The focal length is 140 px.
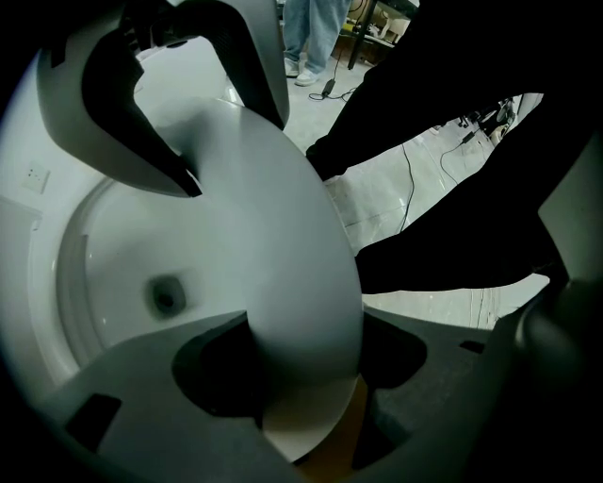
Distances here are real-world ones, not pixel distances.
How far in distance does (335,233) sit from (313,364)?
0.073 m

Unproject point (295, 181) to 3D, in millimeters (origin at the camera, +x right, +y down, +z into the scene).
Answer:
(-4, -33, 76)

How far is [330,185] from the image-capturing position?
55.6 cm

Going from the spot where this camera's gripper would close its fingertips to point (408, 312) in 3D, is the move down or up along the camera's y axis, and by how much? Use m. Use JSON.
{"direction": "down", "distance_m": 0.303}

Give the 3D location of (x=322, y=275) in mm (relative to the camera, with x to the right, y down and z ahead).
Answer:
(10, 18, 69)

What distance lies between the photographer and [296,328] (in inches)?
2.56

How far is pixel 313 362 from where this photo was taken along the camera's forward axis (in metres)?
0.063

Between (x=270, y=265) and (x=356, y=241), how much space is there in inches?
21.18

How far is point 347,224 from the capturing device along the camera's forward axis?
0.555 m

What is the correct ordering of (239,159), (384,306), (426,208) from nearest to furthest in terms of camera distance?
(239,159)
(384,306)
(426,208)

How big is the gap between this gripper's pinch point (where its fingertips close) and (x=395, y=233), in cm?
64.8

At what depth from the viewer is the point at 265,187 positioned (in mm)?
75

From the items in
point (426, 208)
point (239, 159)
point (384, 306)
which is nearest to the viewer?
point (239, 159)

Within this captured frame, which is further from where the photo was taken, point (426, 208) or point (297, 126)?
point (426, 208)

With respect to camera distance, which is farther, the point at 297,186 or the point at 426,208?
the point at 426,208

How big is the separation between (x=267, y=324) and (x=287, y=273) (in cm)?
2.9

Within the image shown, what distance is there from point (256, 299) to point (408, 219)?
79.3cm

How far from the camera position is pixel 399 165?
64.0 cm

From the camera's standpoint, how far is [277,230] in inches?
2.87

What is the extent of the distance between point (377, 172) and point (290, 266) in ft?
2.428

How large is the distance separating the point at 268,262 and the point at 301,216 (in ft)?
0.097

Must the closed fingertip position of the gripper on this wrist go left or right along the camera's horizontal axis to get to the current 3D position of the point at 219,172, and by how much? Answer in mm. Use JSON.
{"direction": "left", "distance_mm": 52}

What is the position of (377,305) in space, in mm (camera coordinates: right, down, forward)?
(316, 279, 536)

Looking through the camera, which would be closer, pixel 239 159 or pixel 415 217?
pixel 239 159

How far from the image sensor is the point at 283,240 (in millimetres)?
72

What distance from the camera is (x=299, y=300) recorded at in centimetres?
6.7

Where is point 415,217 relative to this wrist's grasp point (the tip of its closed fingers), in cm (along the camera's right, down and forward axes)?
(58.6, -17.1, 52.0)
